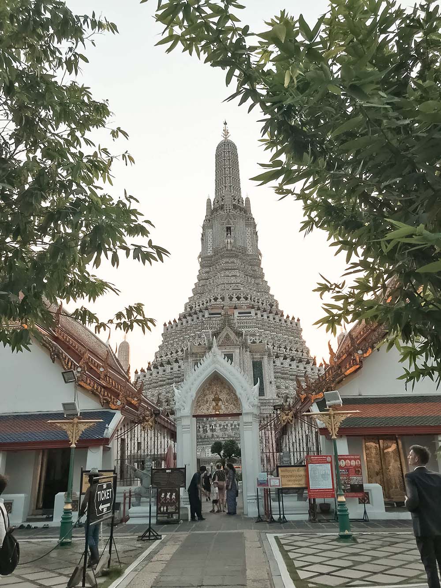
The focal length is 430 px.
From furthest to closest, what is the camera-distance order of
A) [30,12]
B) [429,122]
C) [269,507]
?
[269,507], [30,12], [429,122]

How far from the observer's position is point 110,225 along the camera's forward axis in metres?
5.07

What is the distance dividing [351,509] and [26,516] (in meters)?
8.68

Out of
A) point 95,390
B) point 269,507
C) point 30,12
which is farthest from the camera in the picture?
point 95,390

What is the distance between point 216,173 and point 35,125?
184 feet

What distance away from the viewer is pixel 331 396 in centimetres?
933

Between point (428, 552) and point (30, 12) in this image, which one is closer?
point (428, 552)

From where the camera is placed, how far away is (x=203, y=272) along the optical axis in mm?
52219

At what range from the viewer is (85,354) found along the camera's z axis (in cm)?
1375

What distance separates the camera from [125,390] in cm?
1356

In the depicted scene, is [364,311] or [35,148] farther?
[35,148]

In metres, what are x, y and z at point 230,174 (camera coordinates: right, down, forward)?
(1.36, -16.44, 59.56)

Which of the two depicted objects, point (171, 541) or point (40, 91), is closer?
point (40, 91)

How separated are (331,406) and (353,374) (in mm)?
3791

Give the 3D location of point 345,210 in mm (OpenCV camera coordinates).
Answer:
(1275, -850, 4434)

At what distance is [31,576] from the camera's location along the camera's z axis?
6078 mm

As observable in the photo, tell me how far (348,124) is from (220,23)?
4.56 feet

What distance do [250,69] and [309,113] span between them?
1.93ft

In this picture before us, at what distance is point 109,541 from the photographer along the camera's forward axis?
267 inches

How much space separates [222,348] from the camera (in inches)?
1441

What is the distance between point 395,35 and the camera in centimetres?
351

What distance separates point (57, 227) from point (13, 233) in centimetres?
76

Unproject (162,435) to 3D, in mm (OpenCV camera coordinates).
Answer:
(-2657, 6417, 19766)
